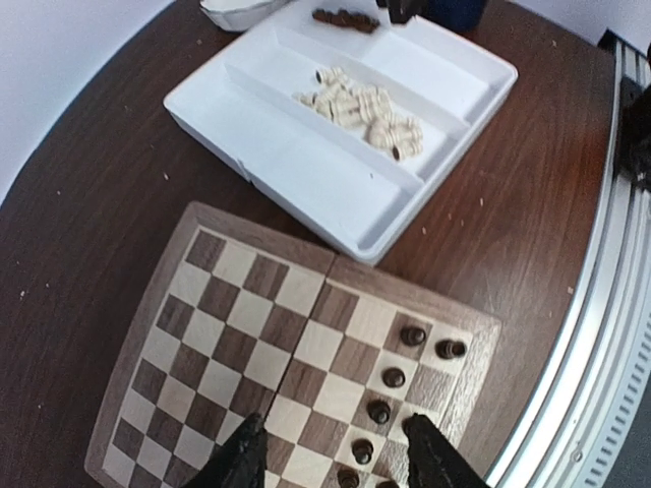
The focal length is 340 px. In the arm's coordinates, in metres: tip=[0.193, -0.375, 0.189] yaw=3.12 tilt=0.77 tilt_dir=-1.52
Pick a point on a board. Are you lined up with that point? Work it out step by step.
Board: pixel (254, 320)
Spot straight below the gripper: (351, 395)
Offset right in the image ≈ -0.074 m
Offset up in the image ≈ 0.054 m
Image right, in the arm's axes = (cos(yaw), sin(yaw)) = (cos(3.12), sin(3.12)) = (-1.000, 0.022)
Image up, in the arm's axes = (-sin(yaw), cos(yaw)) = (-0.022, -1.000)
Move = offset right × image right + offset up × image up = -0.074 × (-1.000, 0.022) + 0.054 × (-0.022, -1.000) = (0.073, -0.056) m
Target = tip + move = (0.193, -0.375) + (0.073, -0.056) = (0.266, -0.431) m
Distance to move = √(0.073² + (-0.056)²) = 0.092 m
Lined up (within 0.02 m)? 0.092 ≥ 0.02, so no
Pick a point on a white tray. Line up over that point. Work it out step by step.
White tray: pixel (342, 187)
Spot straight below the gripper: (351, 395)
Offset right in the image ≈ -0.009 m
Offset up in the image ≈ 0.177 m
Image right, in the arm's axes = (cos(yaw), sin(yaw)) = (cos(3.12), sin(3.12)) = (-1.000, 0.022)
Image up, in the arm's axes = (-sin(yaw), cos(yaw)) = (-0.022, -1.000)
Move = offset right × image right + offset up × image up = -0.009 × (-1.000, 0.022) + 0.177 × (-0.022, -1.000) = (0.005, -0.177) m
Target = tip + move = (0.193, -0.375) + (0.005, -0.177) = (0.198, -0.552) m
Distance to move = √(0.005² + (-0.177)²) = 0.177 m
Lined up before moving (within 0.02 m)? 0.177 ≥ 0.02, so no
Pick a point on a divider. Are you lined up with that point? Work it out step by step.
Divider: pixel (428, 111)
Spot straight below the gripper: (351, 395)
Offset right in the image ≈ 0.077 m
Offset up in the image ≈ 0.253 m
Image right, in the arm's axes = (cos(yaw), sin(yaw)) = (cos(3.12), sin(3.12)) = (-1.000, 0.022)
Image up, in the arm's axes = (-sin(yaw), cos(yaw)) = (-0.022, -1.000)
Move = offset right × image right + offset up × image up = 0.077 × (-1.000, 0.022) + 0.253 × (-0.022, -1.000) = (-0.083, -0.251) m
Target = tip + move = (0.193, -0.375) + (-0.083, -0.251) = (0.110, -0.626) m
Distance to move = √((-0.083)² + (-0.251)²) = 0.264 m
Lined up (within 0.02 m)? 0.264 ≥ 0.02, so no
